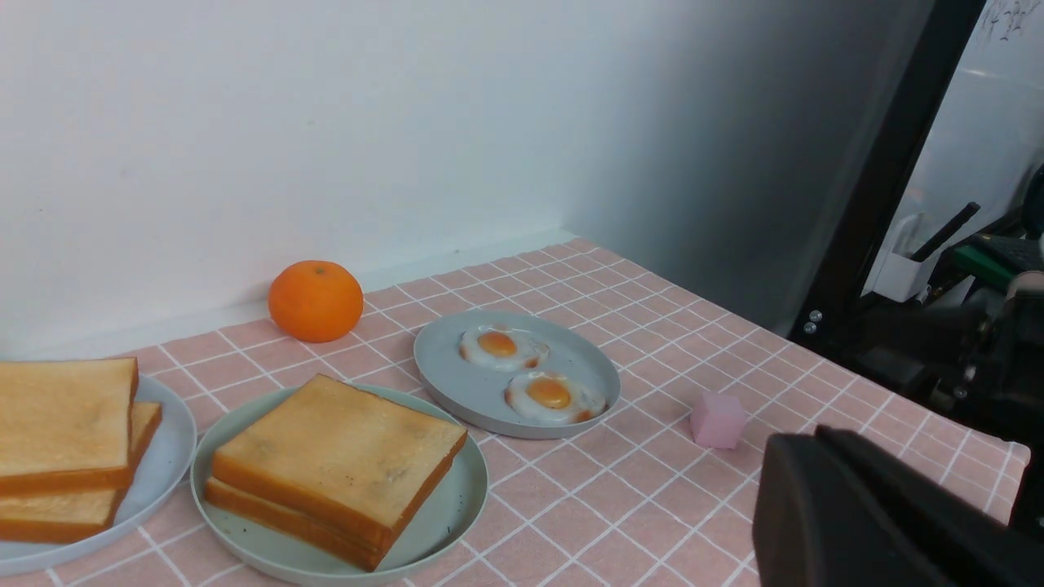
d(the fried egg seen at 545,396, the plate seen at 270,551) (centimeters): 26.3
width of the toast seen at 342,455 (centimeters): 11.7
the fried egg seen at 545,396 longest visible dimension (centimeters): 8.8
